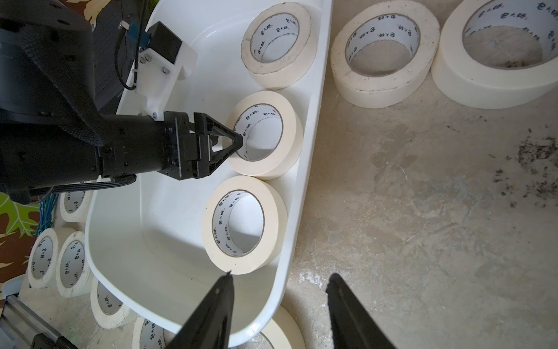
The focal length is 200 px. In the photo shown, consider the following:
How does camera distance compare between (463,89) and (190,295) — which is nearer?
(463,89)

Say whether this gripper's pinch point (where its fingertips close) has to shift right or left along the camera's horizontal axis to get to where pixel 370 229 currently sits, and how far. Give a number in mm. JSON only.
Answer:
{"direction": "right", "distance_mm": 109}

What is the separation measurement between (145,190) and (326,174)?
12.68 inches

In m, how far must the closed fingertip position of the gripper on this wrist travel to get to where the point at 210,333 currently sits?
0.036

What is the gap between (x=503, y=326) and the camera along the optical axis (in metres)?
0.177

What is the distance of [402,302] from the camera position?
20.7 cm

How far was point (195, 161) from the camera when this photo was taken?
219 millimetres

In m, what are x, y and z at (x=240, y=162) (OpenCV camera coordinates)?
(-0.052, -0.015, 0.274)

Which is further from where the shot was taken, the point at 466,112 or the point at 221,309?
the point at 466,112

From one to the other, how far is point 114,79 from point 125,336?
436 millimetres

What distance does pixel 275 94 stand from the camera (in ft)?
0.904

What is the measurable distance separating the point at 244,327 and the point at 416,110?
29.1cm

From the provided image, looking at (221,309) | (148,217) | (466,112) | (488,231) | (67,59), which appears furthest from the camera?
(148,217)

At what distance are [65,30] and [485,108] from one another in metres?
0.367

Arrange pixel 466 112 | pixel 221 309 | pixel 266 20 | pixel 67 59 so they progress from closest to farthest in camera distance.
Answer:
pixel 221 309 < pixel 67 59 < pixel 466 112 < pixel 266 20

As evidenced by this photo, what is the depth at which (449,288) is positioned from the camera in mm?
196

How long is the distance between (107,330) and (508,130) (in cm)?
65.3

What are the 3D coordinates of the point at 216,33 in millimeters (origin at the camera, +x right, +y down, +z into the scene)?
(-123, -264, 394)

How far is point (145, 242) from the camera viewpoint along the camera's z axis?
1.110 feet

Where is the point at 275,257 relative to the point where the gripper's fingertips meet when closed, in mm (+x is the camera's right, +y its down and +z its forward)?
(-3, 52, 164)

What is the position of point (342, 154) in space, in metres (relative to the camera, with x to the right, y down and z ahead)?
(0.087, -0.024, 0.262)

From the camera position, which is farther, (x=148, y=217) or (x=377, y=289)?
(x=148, y=217)

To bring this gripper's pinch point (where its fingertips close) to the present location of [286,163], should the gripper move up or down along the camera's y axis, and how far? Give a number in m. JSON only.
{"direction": "up", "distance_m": 0.064}

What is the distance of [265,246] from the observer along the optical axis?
0.768 ft

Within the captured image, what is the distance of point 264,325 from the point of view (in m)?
0.167

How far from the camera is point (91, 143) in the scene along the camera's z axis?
0.518ft
